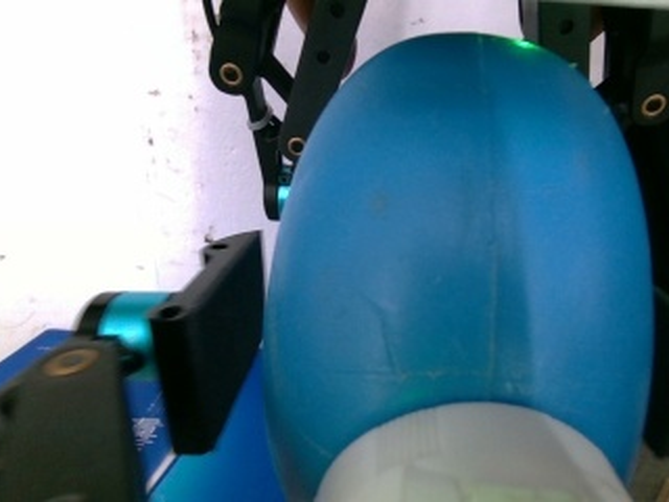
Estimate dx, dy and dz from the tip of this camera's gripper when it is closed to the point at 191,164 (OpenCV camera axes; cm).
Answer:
(-11.6, -6.6, 20.3)

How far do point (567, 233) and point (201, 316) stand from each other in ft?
0.203

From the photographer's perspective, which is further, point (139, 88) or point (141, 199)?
point (141, 199)

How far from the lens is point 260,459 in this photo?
254 mm

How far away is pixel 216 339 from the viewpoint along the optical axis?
0.290ft

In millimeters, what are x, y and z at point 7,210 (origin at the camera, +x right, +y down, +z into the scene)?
(-227, -29, 338)

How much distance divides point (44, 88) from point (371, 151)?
0.319m

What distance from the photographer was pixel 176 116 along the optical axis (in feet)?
1.003

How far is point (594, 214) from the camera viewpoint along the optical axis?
60mm

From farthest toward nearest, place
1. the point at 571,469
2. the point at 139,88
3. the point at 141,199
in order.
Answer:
the point at 141,199, the point at 139,88, the point at 571,469

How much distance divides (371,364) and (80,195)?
0.328m

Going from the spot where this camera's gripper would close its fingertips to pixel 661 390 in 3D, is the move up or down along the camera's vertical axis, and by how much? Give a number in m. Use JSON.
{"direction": "down", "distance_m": 0.018}

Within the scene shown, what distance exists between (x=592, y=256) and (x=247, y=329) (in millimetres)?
74

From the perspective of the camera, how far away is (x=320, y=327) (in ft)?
0.206

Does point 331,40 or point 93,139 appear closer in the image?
point 331,40

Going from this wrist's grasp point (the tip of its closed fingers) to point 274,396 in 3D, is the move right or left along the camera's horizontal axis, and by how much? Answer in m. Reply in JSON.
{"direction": "left", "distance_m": 0.029}

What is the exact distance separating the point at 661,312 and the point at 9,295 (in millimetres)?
415

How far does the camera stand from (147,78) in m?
0.300

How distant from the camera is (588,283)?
2.30 inches

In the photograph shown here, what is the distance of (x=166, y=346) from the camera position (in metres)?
0.080

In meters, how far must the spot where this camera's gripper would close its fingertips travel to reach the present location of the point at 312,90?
0.067

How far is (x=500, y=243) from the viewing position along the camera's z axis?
59 millimetres

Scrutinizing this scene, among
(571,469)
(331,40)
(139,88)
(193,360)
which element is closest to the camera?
(571,469)

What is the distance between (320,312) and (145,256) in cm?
30.8

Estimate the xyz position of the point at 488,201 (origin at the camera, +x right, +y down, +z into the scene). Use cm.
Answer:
(2.1, -0.7, 6.0)

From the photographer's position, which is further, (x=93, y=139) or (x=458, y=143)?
(x=93, y=139)

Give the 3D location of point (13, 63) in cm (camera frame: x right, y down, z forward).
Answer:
(-20.1, -11.8, 30.4)
